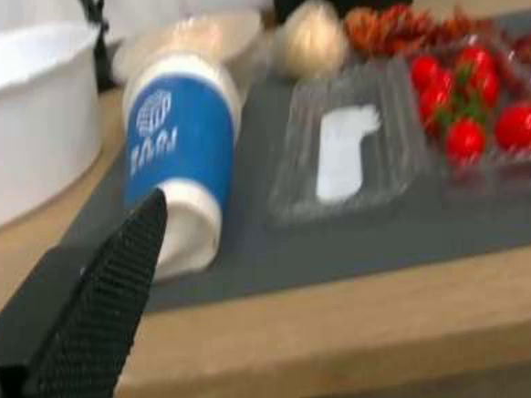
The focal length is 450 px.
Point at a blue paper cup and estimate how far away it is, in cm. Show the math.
Location: (181, 106)
Opposite edges: (126, 166), (232, 164)
Size in the image = sqrt((232 - 126)^2 + (166 - 164)^2) = 106 px
Real size ≈ 7.0 cm
Distance = focal length * real size / size in the image = 450 * 7.0 / 106 = 29.7 cm
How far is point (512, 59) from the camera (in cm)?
38.5
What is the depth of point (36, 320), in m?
0.074
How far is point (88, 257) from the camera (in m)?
0.088
